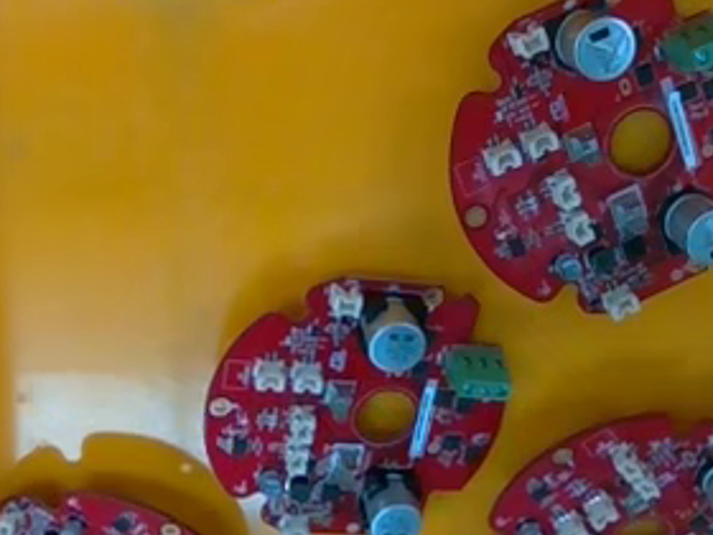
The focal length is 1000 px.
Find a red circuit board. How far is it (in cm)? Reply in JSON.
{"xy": [520, 164], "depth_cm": 26.0}
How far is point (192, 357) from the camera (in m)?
0.300
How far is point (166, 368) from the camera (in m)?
0.302
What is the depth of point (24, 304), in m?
0.294
